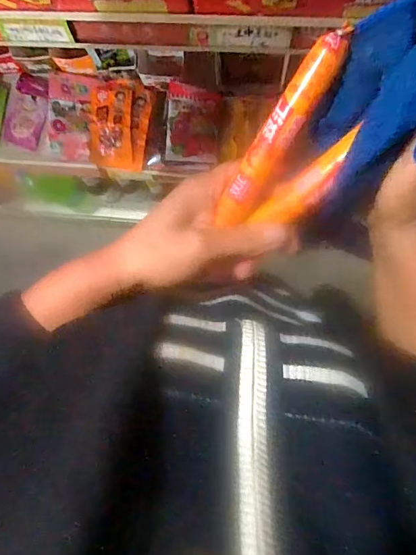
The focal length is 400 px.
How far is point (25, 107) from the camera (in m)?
0.755
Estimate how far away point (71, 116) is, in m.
0.725
